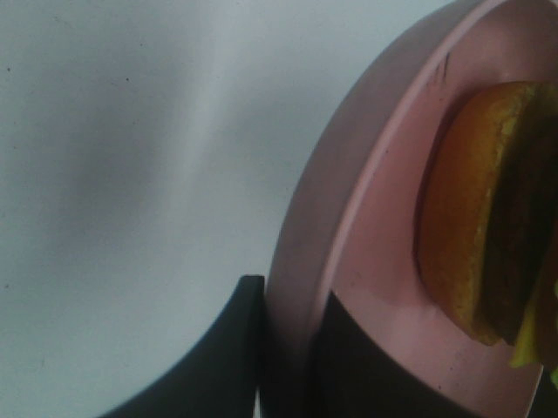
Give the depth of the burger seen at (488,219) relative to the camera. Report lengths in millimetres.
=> Depth: 131 mm.
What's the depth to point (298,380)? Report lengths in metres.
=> Depth: 0.084 m.
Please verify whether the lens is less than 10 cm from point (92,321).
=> No
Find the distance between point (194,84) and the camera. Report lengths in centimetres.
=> About 26.4 cm from the camera.
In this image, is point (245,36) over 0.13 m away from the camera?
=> Yes
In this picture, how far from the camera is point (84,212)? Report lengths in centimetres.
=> I'd estimate 22.7 cm.
